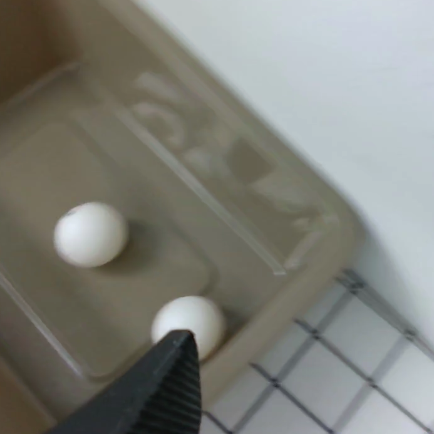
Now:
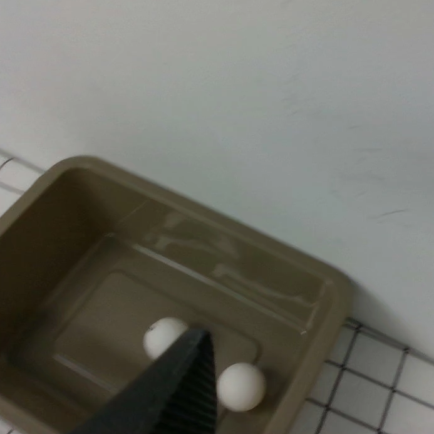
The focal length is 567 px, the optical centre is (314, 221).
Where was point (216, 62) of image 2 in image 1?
out of view
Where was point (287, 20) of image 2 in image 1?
out of view
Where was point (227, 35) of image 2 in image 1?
out of view
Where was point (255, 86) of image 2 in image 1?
out of view
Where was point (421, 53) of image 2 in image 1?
out of view
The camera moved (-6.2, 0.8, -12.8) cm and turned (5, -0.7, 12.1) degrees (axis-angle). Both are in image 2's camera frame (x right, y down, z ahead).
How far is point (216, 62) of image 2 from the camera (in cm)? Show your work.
In image 1: out of view, so can't triangulate
Depth ≈ 34.2 cm
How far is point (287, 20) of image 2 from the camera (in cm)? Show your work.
In image 1: out of view, so can't triangulate
Depth ≈ 29.5 cm
